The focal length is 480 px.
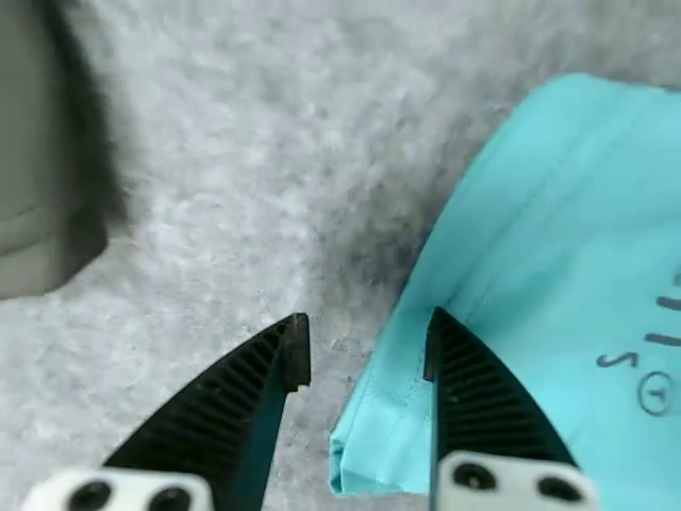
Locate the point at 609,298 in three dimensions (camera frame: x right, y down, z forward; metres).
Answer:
(0.068, 0.012, 0.118)

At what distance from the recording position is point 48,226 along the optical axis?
0.112 m

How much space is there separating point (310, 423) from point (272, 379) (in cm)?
5.4

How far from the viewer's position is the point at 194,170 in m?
0.117

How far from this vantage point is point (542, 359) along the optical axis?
125 millimetres

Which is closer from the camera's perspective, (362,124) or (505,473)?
(505,473)

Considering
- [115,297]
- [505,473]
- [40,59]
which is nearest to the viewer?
[505,473]

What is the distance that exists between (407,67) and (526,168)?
1.40 inches

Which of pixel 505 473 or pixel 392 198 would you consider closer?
pixel 505 473

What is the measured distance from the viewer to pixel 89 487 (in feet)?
0.239

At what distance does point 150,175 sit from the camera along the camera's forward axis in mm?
117

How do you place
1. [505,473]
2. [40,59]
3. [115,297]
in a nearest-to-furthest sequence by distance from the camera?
1. [505,473]
2. [40,59]
3. [115,297]

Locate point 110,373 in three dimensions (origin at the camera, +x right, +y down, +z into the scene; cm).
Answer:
(-6.4, 3.7, 14.3)

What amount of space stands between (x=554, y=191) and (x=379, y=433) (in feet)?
0.274

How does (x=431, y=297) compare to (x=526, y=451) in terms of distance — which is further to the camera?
(x=431, y=297)

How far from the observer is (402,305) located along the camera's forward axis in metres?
0.130

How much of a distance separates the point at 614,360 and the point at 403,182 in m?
0.070

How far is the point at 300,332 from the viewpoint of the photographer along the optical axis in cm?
12.1

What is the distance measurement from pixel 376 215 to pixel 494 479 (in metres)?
0.066

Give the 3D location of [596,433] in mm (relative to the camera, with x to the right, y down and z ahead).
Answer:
(72, 50, 131)

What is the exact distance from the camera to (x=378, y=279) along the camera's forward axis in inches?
5.13

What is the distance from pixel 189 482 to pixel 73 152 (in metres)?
0.079

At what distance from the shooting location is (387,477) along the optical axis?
0.150 m
